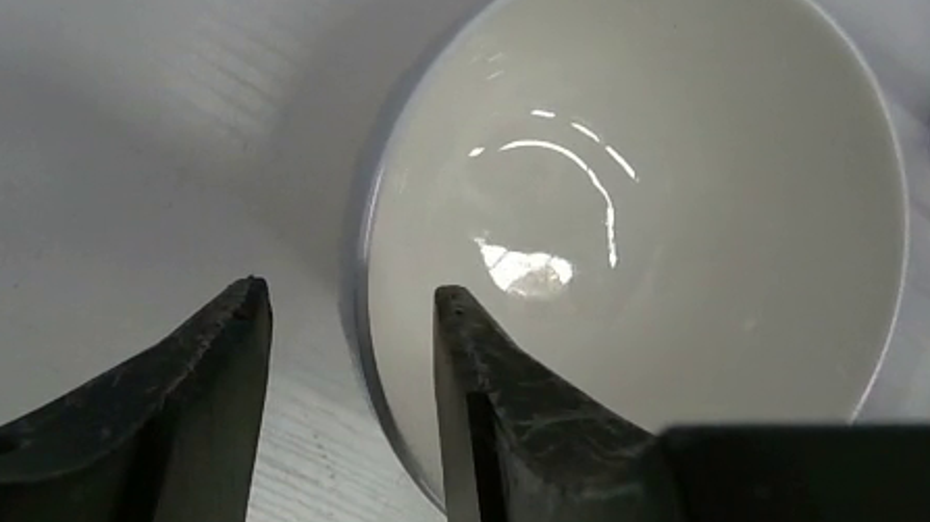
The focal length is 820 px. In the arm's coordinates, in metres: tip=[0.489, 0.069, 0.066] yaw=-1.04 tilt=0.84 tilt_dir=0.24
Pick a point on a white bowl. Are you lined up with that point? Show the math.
White bowl: at (646, 157)
Going straight down, the gripper lands at: (295, 263)
Offset right in the image ≈ 0.074 m
Offset up in the image ≈ 0.026 m
Image right, in the arm's axes = (cos(yaw), sin(yaw)) = (cos(-1.04), sin(-1.04)) = (0.506, -0.862)
Image up, in the arm's axes = (-sin(yaw), cos(yaw)) = (0.862, 0.506)
Move = offset right × image right + offset up × image up = 0.074 × (0.506, -0.862) + 0.026 × (0.862, 0.506) = (0.060, -0.051) m
Goal = tip + move = (0.489, 0.069) + (0.060, -0.051) = (0.549, 0.018) m
Distance to move = √(0.060² + (-0.051)²) = 0.079 m
Lined up (within 0.02 m)? 0.079 ≥ 0.02, so no
